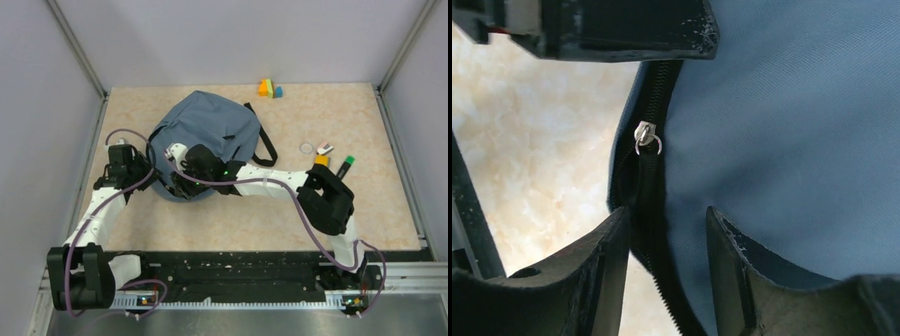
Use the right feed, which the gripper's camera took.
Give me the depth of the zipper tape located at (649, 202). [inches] 6.1 in.
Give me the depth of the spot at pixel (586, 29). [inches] 3.8 in.
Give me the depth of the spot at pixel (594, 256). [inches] 3.4 in.
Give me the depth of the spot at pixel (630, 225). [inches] 5.5 in.
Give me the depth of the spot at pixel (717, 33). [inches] 5.6 in.
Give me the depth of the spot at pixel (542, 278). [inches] 2.6 in.
